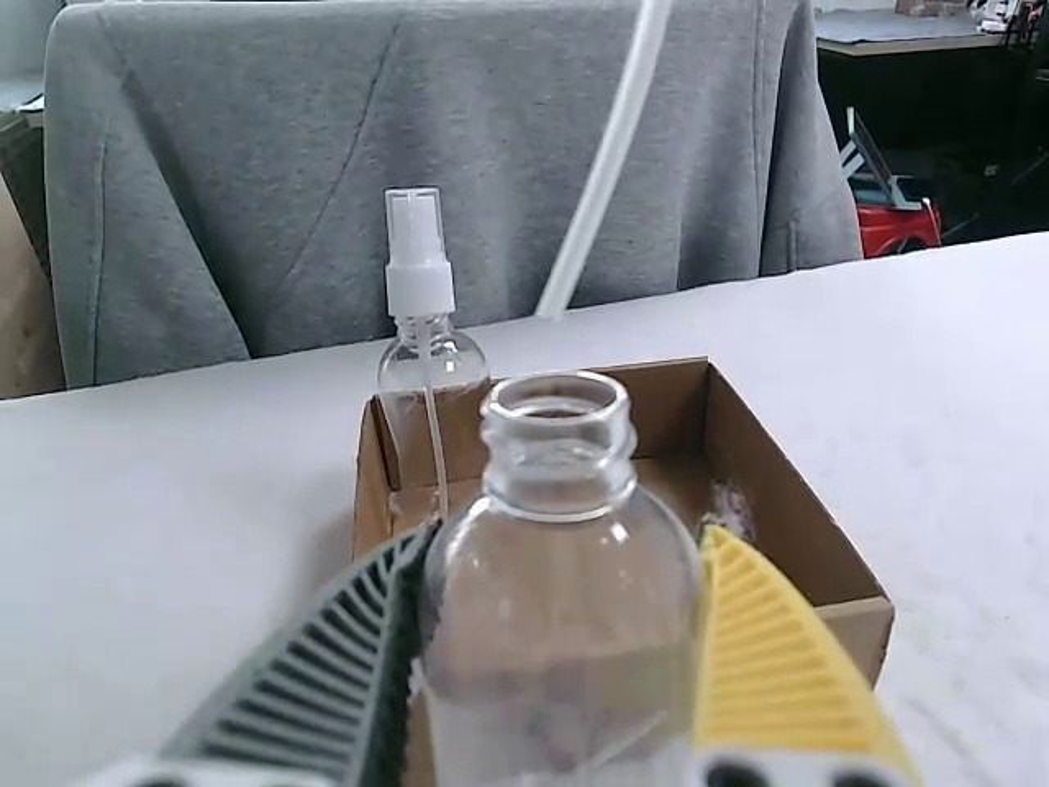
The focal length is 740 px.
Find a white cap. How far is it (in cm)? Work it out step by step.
Location: (420, 291)
Edge pixels: (413, 189), (422, 315)
Span in pixels = sqrt((422 - 413)^2 + (315 - 189)^2) = 126 px
True span: about 4.3 cm
Distance from the camera = focal length * true span / span in pixels = 740 * 4.3 / 126 = 25.3 cm
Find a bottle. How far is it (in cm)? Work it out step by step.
Location: (559, 602)
Edge pixels: (425, 579), (699, 579)
Span in pixels = 699 - 425 = 274 px
True span: about 3.9 cm
Distance from the camera = focal length * true span / span in pixels = 740 * 3.9 / 274 = 10.5 cm
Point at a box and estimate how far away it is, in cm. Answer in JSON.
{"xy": [700, 435], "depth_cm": 38.6}
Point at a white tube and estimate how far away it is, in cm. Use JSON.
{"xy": [649, 28], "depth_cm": 44.4}
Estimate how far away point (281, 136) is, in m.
0.454
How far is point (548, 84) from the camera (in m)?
0.458
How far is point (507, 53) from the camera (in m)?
0.445
